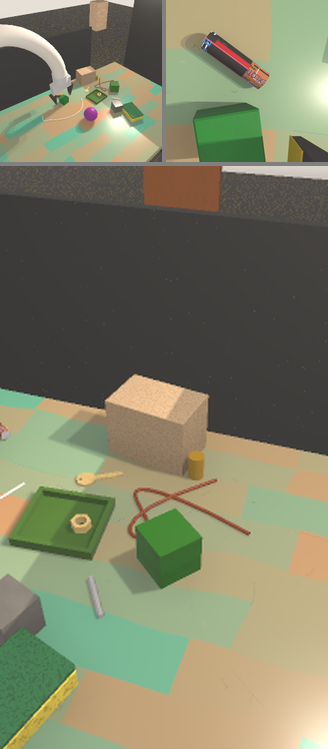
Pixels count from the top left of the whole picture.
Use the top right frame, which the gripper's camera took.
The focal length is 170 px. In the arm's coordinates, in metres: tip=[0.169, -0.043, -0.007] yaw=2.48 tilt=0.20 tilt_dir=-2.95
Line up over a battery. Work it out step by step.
Battery: at (234, 60)
Going straight down, the gripper lands at: (213, 133)
Gap right in the image ≈ 0.014 m
Gap up in the image ≈ 0.053 m
Image right, in the arm's axes = (cos(yaw), sin(yaw)) = (cos(2.48), sin(2.48)) = (-0.789, 0.614)
Image up, in the arm's axes = (-sin(yaw), cos(yaw)) = (-0.614, -0.789)
Move = gap right × image right + gap up × image up = 0.014 × (-0.789, 0.614) + 0.053 × (-0.614, -0.789) = (-0.044, -0.033) m
New position = tip + move = (0.169, -0.043) + (-0.044, -0.033) = (0.125, -0.076) m
Length of the move = √((-0.044)² + (-0.033)²) = 0.055 m
Lined up already (within 0.02 m)? 0.055 ≥ 0.02, so no
